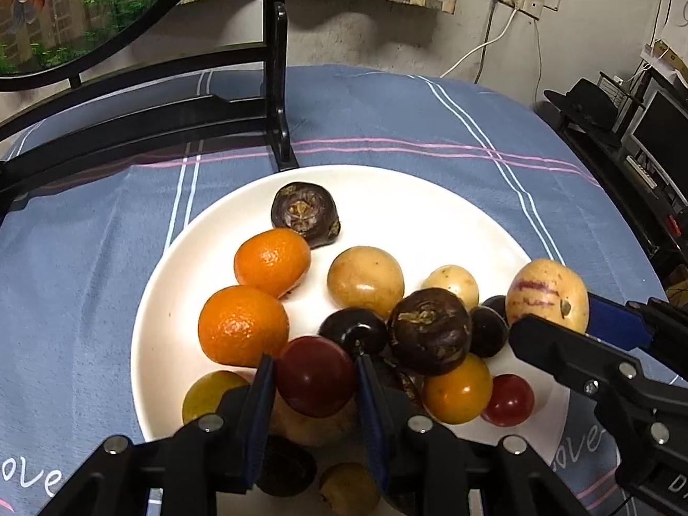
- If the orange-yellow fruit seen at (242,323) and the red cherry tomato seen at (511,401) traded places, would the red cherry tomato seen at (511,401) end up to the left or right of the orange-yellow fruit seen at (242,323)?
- left
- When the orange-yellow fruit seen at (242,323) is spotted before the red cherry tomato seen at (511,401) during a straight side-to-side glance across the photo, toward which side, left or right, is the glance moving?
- right
